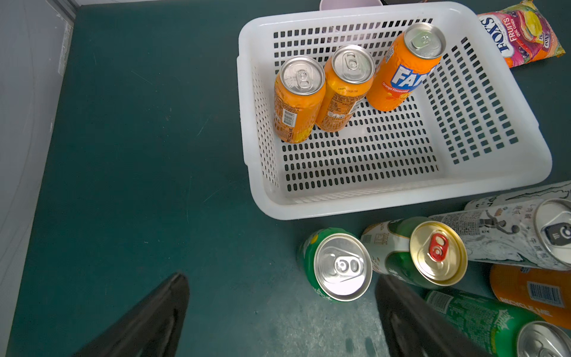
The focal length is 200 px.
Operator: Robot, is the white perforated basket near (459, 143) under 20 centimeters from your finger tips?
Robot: No
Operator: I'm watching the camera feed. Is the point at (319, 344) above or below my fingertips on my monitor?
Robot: Below
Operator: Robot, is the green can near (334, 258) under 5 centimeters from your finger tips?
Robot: No
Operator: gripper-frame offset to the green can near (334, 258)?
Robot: 4.8 centimeters right, 6.4 centimeters down, 7.1 centimeters forward
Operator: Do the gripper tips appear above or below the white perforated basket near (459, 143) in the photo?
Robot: Below
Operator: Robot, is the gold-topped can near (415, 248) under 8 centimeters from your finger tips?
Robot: No
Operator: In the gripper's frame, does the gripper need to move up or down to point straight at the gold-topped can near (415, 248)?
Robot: Down
